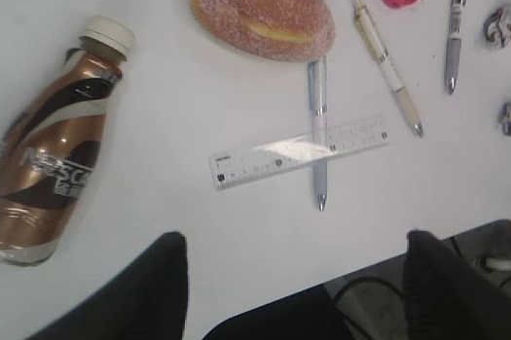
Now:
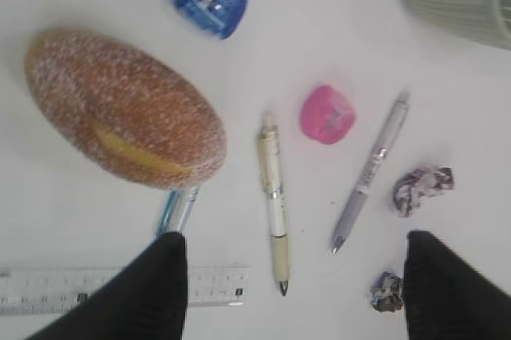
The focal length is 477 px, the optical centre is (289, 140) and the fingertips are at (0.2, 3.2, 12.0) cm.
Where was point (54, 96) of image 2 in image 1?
[218, 13]
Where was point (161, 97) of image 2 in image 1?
out of view
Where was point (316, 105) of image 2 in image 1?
out of view
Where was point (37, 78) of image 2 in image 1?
[204, 7]
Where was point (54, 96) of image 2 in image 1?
[217, 13]
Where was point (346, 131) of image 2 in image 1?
out of view
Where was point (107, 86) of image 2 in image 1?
out of view
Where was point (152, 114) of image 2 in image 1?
out of view
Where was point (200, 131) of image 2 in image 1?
[311, 4]
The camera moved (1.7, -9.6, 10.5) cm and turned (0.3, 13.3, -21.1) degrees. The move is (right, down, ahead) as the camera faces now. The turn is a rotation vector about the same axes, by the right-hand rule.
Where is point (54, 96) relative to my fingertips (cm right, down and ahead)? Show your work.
Same point in image 1: (218, 13)
Lens distortion: small
Without the rotation = (218, 13) rotated by (-0.3, -13.3, 21.1) degrees = (156, -30)
Disparity in y = -30 − 96 = -126 px
Pixels from centre = -30 − 140 = -170 px
Depth = (focal length × move down − pixels from centre × move ahead) / disparity = (477 × (-9.6) − (-170) × 10.5) / (-126) = (-4579.2 − (-1785)) / (-126) = -2794.2 / (-126) = 22.2 cm
Right of the camera = (x − centre x) × depth / focal length = (54 − 289) × 22.2 / 477 = -10.9 cm
Down from the camera = (y − centre y) × depth / focal length = (96 − 140) × 22.2 / 477 = -2.0 cm
From the fingertips = (right, down, depth) − fingertips = (-10.9, -2.0, 22.2) − (0.2, 3.2, 12.0) = (-11.1, -5.2, 10.2) cm
Is that point where the fingertips would close? no
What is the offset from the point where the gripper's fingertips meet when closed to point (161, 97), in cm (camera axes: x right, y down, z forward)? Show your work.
Same point in image 1: out of view, so can't triangulate
Depth by eye ≈ 22.8 cm
Right of the camera = (x − centre x) × depth / focal length = (161 − 289) × 22.8 / 477 = -6.1 cm
Down from the camera = (y − centre y) × depth / focal length = (97 − 140) × 22.8 / 477 = -2.1 cm
From the fingertips = (right, down, depth) − fingertips = (-6.1, -2.1, 22.8) − (0.2, 3.2, 12.0) = (-6.3, -5.3, 10.8) cm
Is that point where the fingertips would close? no
